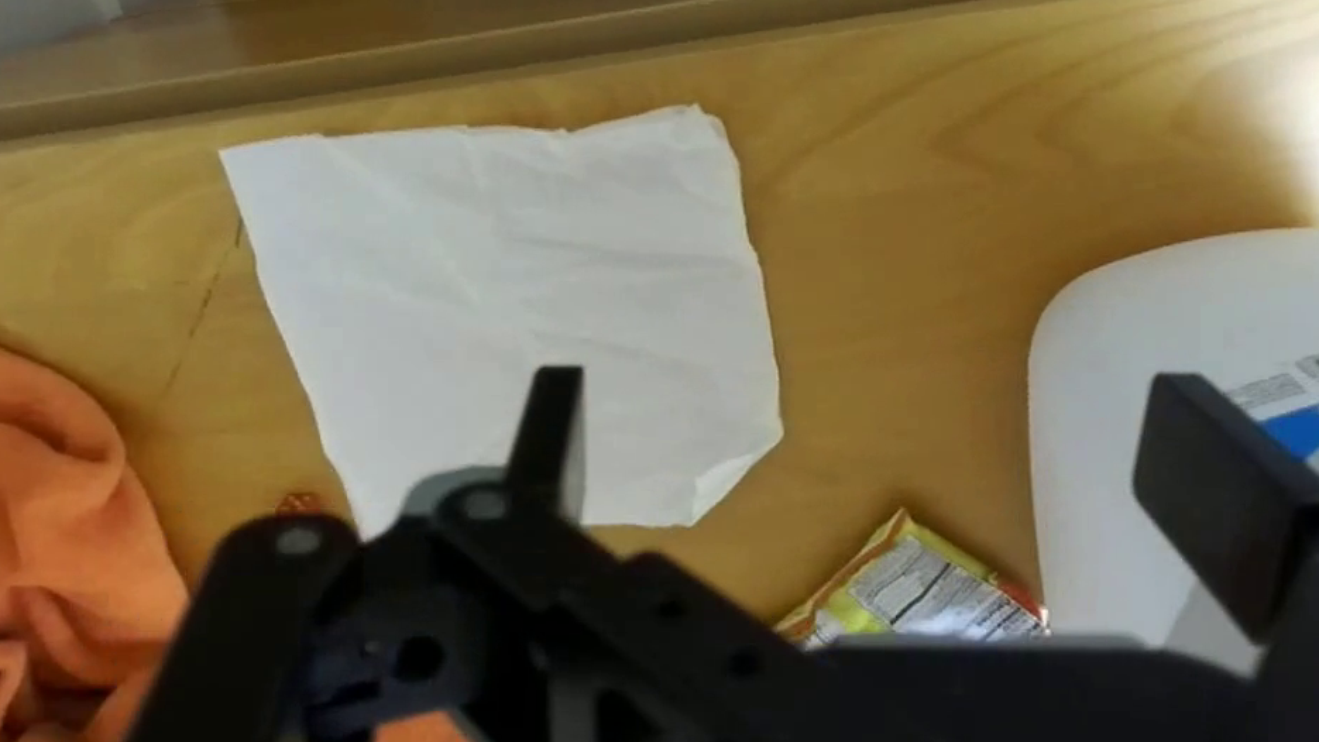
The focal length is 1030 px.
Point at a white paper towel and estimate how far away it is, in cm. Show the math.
Pixel: (480, 253)
Edges: (287, 346), (765, 309)
Size in the image = sqrt((765 - 287)^2 + (346 - 309)^2) = 479 px
Actual size: about 20.8 cm
Depth = focal length * actual size / size in the image = 1030 * 20.8 / 479 = 44.7 cm
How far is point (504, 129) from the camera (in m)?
0.401
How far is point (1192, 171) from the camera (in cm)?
39.7
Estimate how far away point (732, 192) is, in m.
0.403
